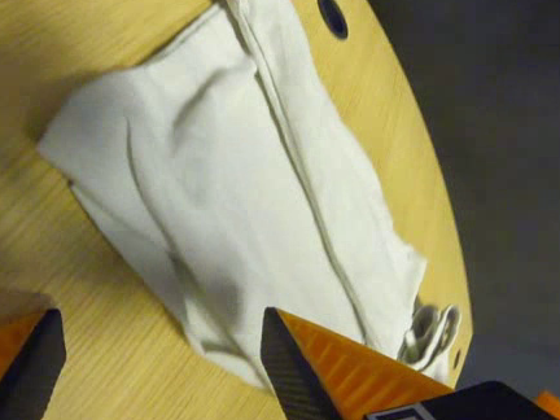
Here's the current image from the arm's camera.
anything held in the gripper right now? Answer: No, the fingers are open and nothing is gripped between them.
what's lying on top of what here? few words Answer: white fabric on the wooden table
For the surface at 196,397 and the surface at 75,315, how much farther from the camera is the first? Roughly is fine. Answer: It's 56 millimeters deeper.
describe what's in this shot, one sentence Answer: A rumpled off-white piece of fabric, possibly a garment, lies on a pale wood-grain table, with black and orange gripper fingers at the bottom of the view.
